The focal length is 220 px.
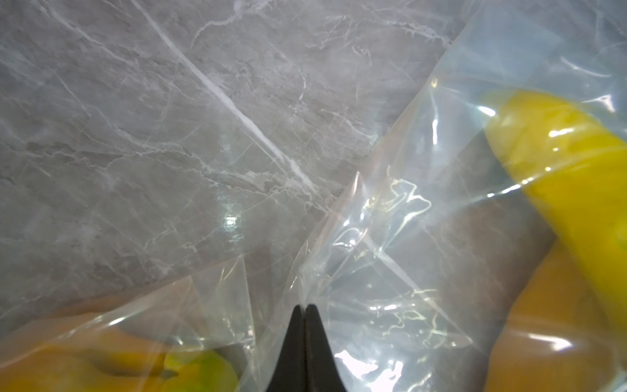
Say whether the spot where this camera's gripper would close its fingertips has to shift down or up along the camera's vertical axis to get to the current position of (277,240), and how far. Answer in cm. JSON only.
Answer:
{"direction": "up", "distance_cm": 2.4}

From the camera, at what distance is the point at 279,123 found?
132 mm

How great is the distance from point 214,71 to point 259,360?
0.531ft

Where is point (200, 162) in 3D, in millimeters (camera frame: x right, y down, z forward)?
(-65, -17, 133)

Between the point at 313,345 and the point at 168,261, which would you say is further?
the point at 168,261

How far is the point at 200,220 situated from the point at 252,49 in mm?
103

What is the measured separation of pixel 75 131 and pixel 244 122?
10.9 cm

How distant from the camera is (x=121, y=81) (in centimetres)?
13.9

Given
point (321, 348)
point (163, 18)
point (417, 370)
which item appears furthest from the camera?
point (163, 18)

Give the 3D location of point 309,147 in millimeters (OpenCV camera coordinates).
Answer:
(1, -25, 130)

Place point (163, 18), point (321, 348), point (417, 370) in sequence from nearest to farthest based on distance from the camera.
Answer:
point (321, 348)
point (417, 370)
point (163, 18)

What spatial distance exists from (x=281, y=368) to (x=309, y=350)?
11 mm

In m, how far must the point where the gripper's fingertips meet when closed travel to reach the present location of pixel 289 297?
0.032

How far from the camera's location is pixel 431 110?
12.8cm

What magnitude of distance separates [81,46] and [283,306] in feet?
0.659

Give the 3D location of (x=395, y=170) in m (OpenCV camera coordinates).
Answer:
(0.051, -0.012, 0.127)

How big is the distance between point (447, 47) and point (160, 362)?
22.4 centimetres

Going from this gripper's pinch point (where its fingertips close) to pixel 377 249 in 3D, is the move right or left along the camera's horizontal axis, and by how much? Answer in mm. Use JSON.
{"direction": "right", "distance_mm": 40}

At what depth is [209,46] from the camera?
138mm

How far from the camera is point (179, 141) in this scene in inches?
5.30

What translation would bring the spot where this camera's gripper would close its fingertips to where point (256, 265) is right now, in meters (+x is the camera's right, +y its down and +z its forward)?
(-0.030, -0.010, 0.032)

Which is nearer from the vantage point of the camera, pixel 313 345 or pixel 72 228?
pixel 313 345

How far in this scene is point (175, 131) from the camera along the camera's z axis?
0.443 ft

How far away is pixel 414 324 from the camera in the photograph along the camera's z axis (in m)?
0.120

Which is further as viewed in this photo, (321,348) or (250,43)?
(250,43)

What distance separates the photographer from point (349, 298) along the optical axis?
4.80 inches

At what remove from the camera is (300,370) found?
6.2cm
